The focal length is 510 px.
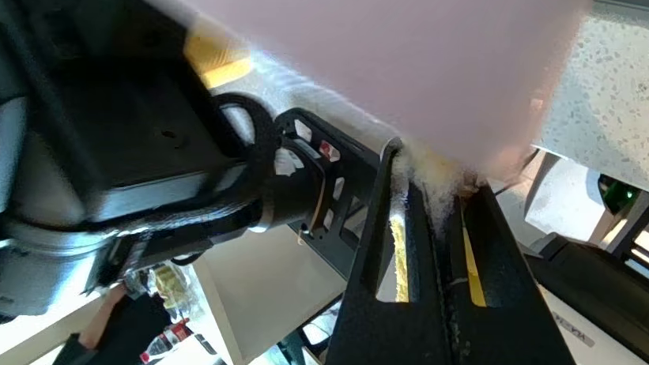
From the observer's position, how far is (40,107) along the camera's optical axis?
15.6cm

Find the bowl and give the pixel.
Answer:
(385,5)

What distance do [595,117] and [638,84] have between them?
0.111ft

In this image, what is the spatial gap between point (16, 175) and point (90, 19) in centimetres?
5.8

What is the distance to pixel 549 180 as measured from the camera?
3.631 feet

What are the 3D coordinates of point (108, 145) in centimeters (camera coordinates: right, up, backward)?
(-6.1, 1.1, -15.3)

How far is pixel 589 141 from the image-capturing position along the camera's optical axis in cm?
30.2

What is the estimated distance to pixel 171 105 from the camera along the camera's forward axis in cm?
16.9

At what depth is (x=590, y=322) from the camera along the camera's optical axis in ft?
1.364

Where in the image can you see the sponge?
(434, 184)

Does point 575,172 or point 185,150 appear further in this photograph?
point 575,172

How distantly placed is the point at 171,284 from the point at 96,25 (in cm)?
158.3

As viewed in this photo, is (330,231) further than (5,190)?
Yes

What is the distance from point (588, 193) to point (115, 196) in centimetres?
108.8

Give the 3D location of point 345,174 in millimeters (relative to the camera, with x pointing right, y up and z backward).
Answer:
(24, 9, -575)

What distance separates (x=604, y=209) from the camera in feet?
3.382

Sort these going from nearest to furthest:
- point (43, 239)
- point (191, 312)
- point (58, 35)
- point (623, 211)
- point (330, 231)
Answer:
point (58, 35), point (43, 239), point (330, 231), point (623, 211), point (191, 312)

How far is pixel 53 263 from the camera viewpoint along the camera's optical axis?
20.1 cm

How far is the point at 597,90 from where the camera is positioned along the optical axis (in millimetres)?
281
